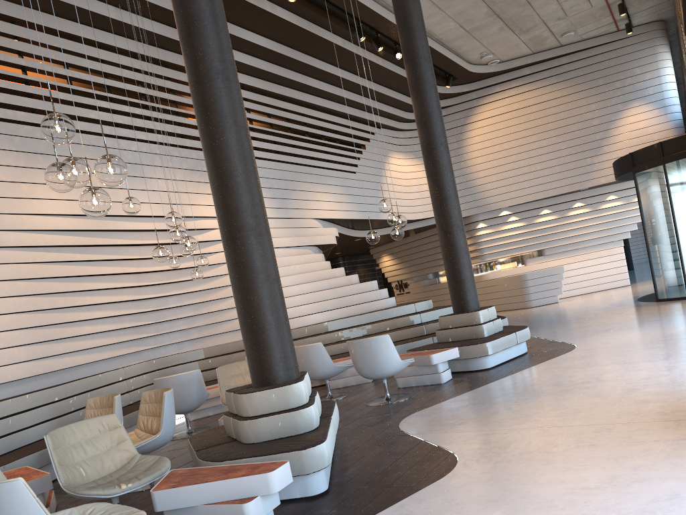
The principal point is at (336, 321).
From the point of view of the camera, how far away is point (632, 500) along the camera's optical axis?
2846mm

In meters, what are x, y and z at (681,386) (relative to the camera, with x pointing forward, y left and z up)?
(4.72, -2.76, -0.52)

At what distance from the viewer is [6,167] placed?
6.53 meters

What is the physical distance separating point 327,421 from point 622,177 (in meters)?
10.5

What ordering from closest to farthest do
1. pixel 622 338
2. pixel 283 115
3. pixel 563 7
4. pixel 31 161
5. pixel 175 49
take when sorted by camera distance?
pixel 31 161, pixel 622 338, pixel 175 49, pixel 283 115, pixel 563 7

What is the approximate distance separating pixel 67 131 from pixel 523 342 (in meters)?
6.44

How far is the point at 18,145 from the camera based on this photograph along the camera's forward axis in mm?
6687

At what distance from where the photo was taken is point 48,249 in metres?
6.91

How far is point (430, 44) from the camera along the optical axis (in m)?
12.1

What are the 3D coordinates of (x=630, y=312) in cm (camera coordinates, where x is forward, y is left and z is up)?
(1020, -509, 16)

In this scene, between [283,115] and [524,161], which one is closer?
[283,115]

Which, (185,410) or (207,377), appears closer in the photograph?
(185,410)

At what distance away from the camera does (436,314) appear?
394 inches

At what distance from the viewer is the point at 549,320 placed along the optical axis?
11.5 metres

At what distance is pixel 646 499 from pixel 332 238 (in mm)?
9511

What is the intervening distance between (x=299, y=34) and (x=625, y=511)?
949 centimetres

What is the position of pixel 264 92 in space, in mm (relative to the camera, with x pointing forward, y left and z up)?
(10850, 1308, 4208)

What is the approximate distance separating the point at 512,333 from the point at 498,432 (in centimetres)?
346

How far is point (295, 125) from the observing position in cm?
1161

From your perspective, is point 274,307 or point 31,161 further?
point 31,161

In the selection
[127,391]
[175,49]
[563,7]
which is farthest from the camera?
[563,7]

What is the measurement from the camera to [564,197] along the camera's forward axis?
1543 centimetres

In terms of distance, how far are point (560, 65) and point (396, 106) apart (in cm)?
416
